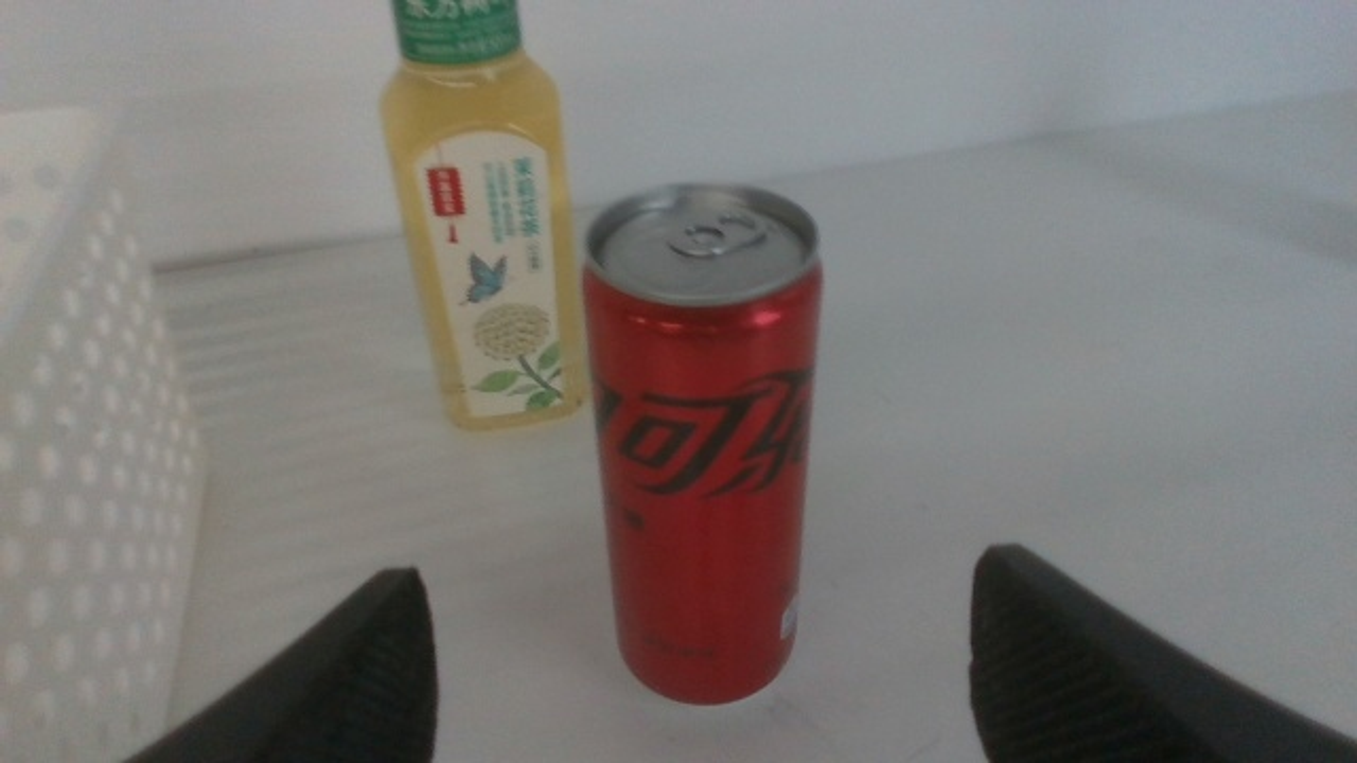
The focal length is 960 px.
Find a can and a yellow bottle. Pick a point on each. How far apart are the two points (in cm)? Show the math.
Can: at (705, 424), depth ≈ 21.9 cm
Yellow bottle: at (486, 234), depth ≈ 34.0 cm
Difference across the image ≈ 9.6 cm
Depth difference = 34.0 - 21.9 = 12.1 cm
Distance = √(difference across the image² + depth difference²) = √(9.6² + 12.1²) = 15.4 cm
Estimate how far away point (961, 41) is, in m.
0.546
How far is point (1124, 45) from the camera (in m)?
0.577
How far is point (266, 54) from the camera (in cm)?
45.5
